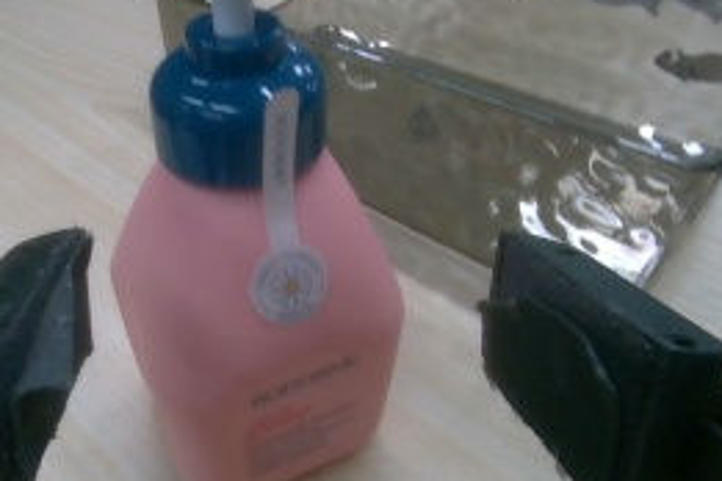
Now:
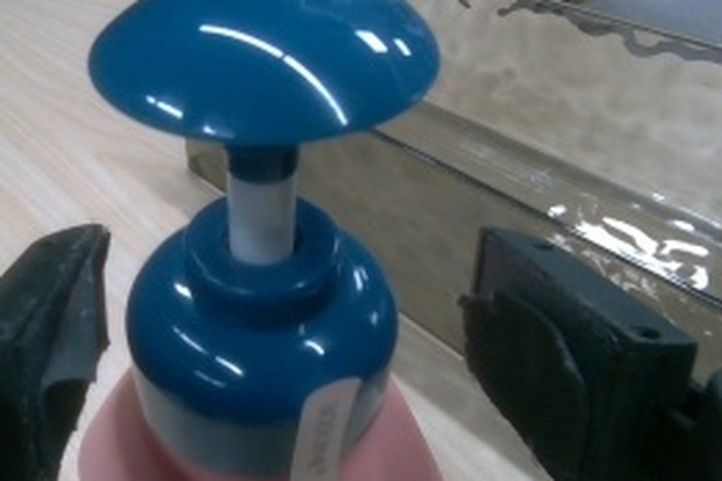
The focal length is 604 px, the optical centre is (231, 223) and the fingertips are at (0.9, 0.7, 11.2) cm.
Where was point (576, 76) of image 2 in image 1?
[503, 7]
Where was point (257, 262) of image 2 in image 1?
[231, 35]
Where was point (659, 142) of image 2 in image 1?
[574, 58]
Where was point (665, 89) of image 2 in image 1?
[573, 12]
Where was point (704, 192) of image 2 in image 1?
[617, 98]
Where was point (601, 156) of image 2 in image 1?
[530, 75]
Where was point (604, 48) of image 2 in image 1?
out of view
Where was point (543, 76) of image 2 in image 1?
[475, 10]
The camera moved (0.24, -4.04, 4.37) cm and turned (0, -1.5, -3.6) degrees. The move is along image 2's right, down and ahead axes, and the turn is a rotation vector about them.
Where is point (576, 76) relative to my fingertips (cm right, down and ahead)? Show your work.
Match in image 1: (503, 7)
Lens distortion: small
Corrected for the turn = (503, 7) rotated by (0, 1.5, 3.6) degrees = (536, 23)
Shift in y = 23 - 76 = -53 px
Pixels from centre = 23 - 223 = -200 px
Depth = (focal length * move down - pixels from centre * move ahead) / shift = (604 * (-4.04) - (-200) * 4.37) / (-53) = (-2440.16 - (-874)) / (-53) = -1566.16 / (-53) = 29.6 cm
Right of the camera ≈ 17.1 cm
Down from the camera ≈ -7.3 cm
From the fingertips = (right, down, depth) - fingertips = (17.1, -7.3, 29.6) - (0.9, 0.7, 11.2) = (16.2, -8.0, 18.4) cm
Between the fingers? no
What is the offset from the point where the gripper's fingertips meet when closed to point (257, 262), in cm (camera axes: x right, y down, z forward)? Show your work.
Match in image 1: (231, 35)
Lens distortion: small
Corrected for the turn = (231, 35) rotated by (0, 1.5, 3.6) degrees = (259, 36)
Shift in y = 36 - 262 = -226 px
Pixels from centre = 36 - 223 = -187 px
Depth = (focal length * move down - pixels from centre * move ahead) / shift = (604 * (-4.04) - (-187) * 4.37) / (-226) = (-2440.16 - (-817.19)) / (-226) = -1622.97 / (-226) = 7.2 cm
Right of the camera = (x - centre x) * depth / focal length = (257 - 231) * 7.2 / 604 = 0.3 cm
Down from the camera = (y - centre y) * depth / focal length = (262 - 223) * 7.2 / 604 = 0.5 cm
From the fingertips = (right, down, depth) - fingertips = (0.3, 0.5, 7.2) - (0.9, 0.7, 11.2) = (-0.6, -0.2, -4.0) cm
Between the fingers? maybe
